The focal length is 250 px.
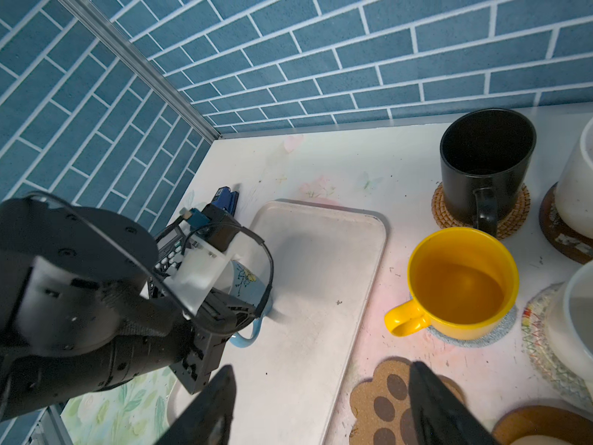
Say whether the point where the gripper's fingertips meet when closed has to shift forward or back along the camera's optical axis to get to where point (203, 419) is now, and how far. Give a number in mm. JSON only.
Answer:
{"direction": "back", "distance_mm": 23}

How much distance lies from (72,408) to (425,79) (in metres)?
0.912

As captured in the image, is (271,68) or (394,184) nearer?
(394,184)

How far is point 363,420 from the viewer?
10.55 inches

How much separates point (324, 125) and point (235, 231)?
417 mm

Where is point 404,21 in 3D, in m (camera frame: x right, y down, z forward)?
(0.146, -0.252, 0.335)

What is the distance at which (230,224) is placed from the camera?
241 mm

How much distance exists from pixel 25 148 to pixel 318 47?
0.593 metres

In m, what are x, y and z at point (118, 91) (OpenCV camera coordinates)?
(-0.416, -0.289, 0.648)

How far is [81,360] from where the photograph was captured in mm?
169

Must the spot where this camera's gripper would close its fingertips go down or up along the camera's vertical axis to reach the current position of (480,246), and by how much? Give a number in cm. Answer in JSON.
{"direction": "up", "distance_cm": 3.4}

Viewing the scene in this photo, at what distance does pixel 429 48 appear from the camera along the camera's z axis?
1.140 ft

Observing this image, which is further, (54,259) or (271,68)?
(271,68)

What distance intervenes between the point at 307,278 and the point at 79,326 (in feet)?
0.931

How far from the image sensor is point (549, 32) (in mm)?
273

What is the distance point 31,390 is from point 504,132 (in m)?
0.423

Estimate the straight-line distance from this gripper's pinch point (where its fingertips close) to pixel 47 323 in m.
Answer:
0.143

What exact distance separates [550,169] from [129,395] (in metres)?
0.752

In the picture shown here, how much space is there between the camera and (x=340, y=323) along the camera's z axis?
33.3 centimetres

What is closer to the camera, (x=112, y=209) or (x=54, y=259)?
(x=54, y=259)

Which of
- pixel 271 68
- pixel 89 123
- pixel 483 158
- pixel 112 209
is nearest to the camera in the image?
pixel 483 158

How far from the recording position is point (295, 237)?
442mm

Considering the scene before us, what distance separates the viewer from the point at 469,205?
264 mm

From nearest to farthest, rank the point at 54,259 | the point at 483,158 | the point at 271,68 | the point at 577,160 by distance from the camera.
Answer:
1. the point at 54,259
2. the point at 577,160
3. the point at 483,158
4. the point at 271,68

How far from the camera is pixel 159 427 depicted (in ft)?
1.372

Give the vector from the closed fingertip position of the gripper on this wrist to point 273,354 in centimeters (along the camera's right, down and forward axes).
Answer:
(-4.0, 12.7, 27.2)

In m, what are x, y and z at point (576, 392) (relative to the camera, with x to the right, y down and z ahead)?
(0.246, 0.140, 0.191)
